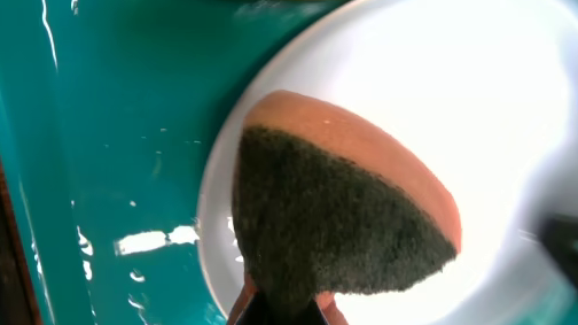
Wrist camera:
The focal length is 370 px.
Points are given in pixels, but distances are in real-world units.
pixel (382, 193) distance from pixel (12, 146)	0.12 meters.
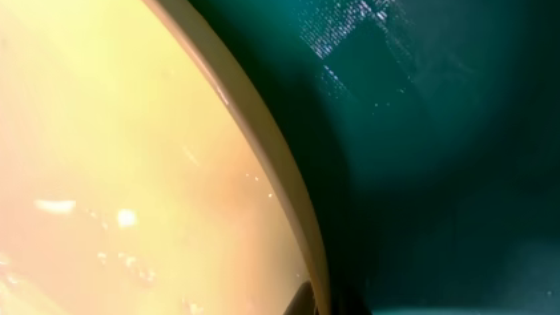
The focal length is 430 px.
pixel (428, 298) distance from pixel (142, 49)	0.08 meters.
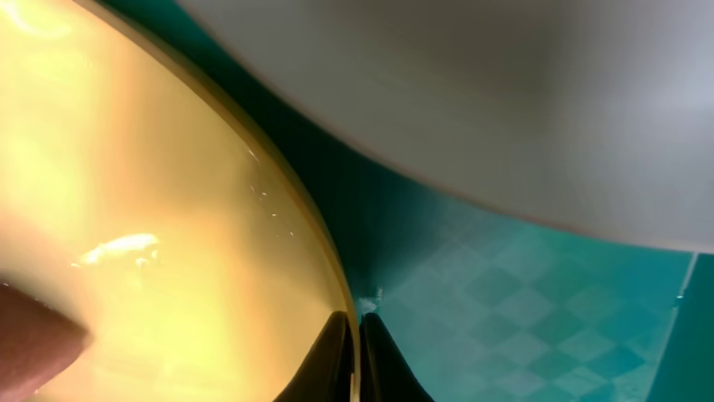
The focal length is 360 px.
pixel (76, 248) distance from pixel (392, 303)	0.10 meters.
